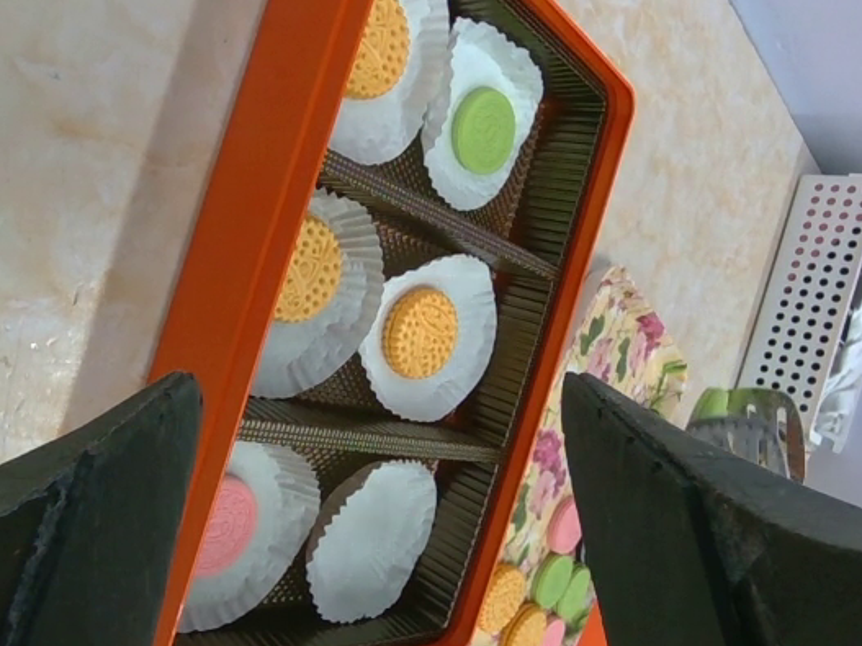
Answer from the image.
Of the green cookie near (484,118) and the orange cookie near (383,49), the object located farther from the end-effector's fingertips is the green cookie.
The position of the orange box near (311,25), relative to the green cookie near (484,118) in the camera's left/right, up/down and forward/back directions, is 3.2 in left, 0.2 in up and 4.5 in back.
